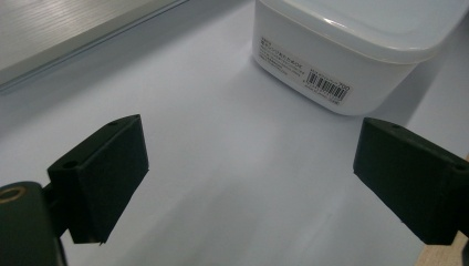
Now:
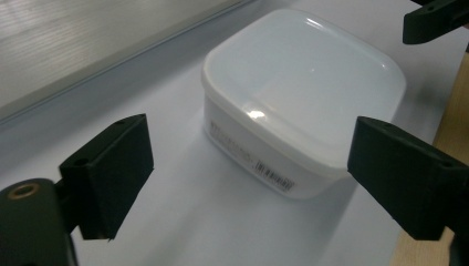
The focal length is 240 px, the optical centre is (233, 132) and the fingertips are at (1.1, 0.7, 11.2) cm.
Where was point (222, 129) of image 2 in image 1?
[273, 42]
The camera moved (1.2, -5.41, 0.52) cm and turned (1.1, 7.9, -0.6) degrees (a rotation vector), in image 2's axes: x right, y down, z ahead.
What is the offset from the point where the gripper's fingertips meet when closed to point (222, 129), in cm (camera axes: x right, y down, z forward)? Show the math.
In image 1: (273, 42)
Lens distortion: small
Corrected for the turn = (273, 42) rotated by (-1.1, -7.9, 0.6) degrees = (240, 49)
Shift in y = 49 - 129 = -80 px
Pixels from centre = 49 - 132 = -83 px
Depth = (focal length · move down - pixels from centre · move ahead) / shift = (240 · (-5.41) - (-83) · 0.52) / (-80) = (-1298.4 - (-43.16)) / (-80) = -1255.24 / (-80) = 15.7 cm
Right of the camera = (x - centre x) · depth / focal length = (222 - 233) · 15.7 / 240 = -0.7 cm
Down from the camera = (y - centre y) · depth / focal length = (129 - 132) · 15.7 / 240 = -0.2 cm
From the fingertips = (right, down, depth) - fingertips = (-0.7, -0.2, 15.7) - (1.1, 0.7, 11.2) = (-1.8, -0.9, 4.5) cm
Between the fingers? no
